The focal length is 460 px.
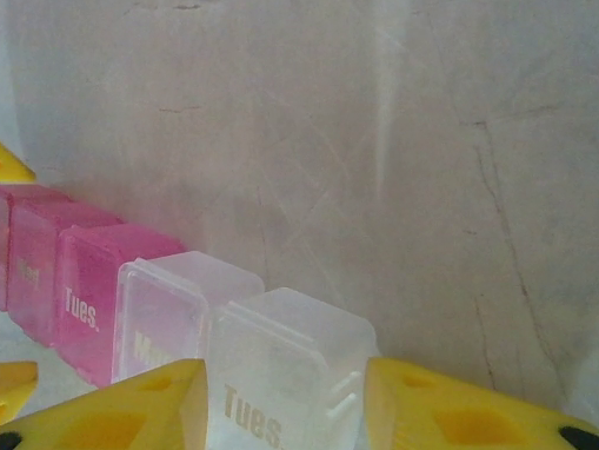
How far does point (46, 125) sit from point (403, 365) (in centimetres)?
14.9

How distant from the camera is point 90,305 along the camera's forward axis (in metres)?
0.12

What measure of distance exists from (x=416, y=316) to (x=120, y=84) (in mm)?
107

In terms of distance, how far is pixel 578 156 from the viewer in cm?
7.4

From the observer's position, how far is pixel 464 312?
87 mm

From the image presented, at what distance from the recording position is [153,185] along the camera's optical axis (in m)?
0.13

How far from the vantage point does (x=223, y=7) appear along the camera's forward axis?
0.362 feet

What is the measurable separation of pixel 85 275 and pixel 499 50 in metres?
0.10

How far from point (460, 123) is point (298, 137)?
35 mm

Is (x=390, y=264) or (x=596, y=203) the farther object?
(x=390, y=264)

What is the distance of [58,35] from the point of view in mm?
152

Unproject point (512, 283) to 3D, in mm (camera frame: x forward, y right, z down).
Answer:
(82, 37, 10)

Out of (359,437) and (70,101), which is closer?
(359,437)

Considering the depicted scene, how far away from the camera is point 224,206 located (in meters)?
0.12

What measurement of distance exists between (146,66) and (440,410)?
0.371 ft

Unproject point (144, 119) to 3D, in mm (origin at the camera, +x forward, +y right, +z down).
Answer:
(132, -45, -31)

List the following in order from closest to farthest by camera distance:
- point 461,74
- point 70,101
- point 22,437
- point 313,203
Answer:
1. point 22,437
2. point 461,74
3. point 313,203
4. point 70,101

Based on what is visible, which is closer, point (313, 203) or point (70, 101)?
point (313, 203)

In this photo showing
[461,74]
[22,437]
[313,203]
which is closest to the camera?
[22,437]

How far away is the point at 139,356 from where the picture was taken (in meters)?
0.11

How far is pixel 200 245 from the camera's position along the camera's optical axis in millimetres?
124

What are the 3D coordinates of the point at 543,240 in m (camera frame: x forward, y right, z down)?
(0.078, 0.040, 0.003)

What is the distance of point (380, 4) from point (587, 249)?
2.24 inches
